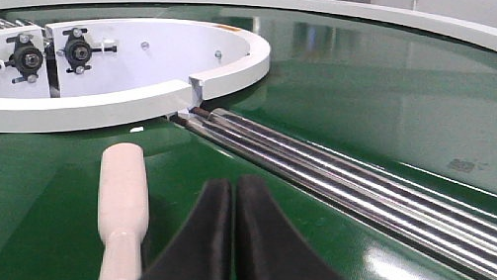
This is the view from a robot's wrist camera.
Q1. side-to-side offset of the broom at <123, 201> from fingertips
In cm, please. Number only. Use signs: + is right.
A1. -8.0

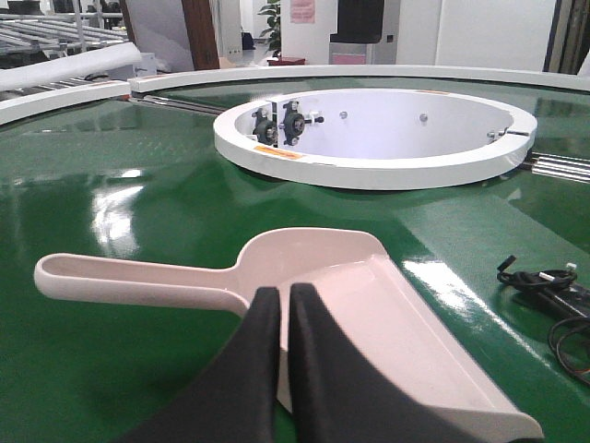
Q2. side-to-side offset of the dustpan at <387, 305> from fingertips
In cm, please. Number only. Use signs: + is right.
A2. 9.4

